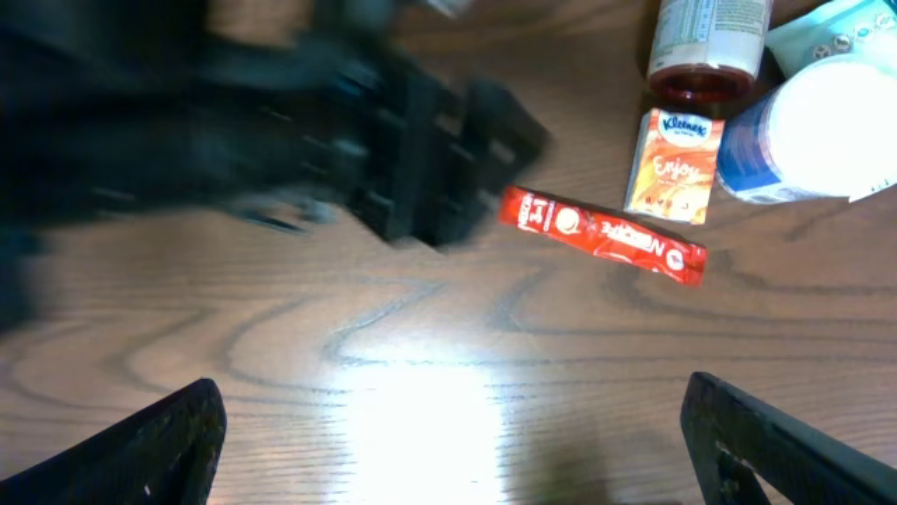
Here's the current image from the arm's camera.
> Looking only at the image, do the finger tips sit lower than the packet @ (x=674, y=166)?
Yes.
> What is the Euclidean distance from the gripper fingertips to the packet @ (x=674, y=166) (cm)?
28.4 cm away.
